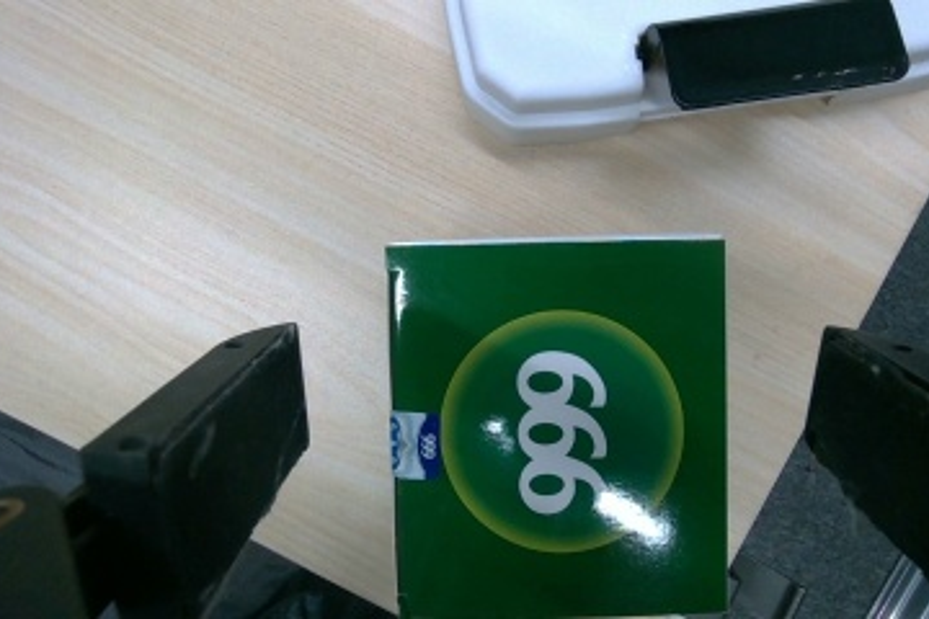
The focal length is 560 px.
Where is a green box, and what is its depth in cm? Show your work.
Pixel: (561, 334)
Edge pixels: (393, 430), (723, 425)
Apparent size = sqrt((723 - 393)^2 + (430 - 425)^2) = 330 px
True size: about 7.3 cm
Distance from the camera = focal length * true size / apparent size = 560 * 7.3 / 330 = 12.4 cm
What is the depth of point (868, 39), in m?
0.156
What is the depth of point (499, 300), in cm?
12.3
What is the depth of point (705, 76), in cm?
15.5
